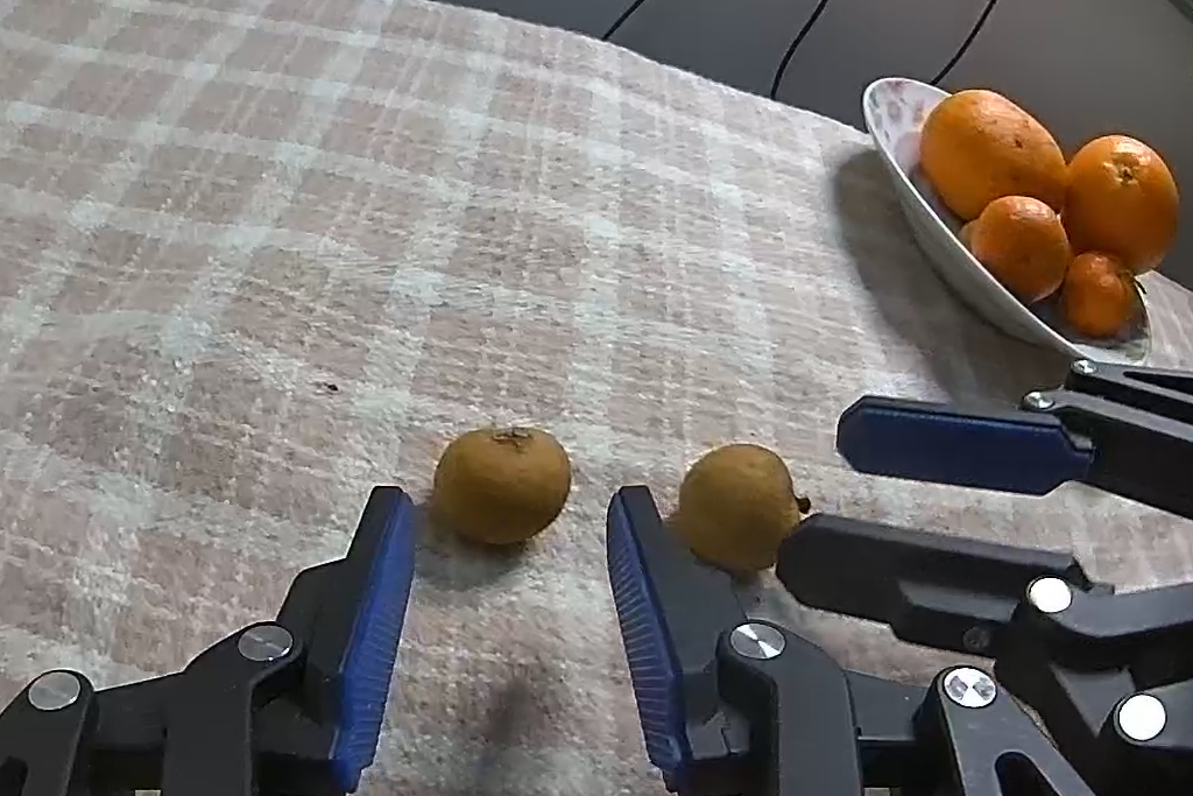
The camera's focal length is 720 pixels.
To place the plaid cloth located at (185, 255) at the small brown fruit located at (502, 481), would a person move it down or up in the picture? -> down
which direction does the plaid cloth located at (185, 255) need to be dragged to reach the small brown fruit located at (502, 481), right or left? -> right
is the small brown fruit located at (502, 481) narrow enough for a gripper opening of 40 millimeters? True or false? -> true
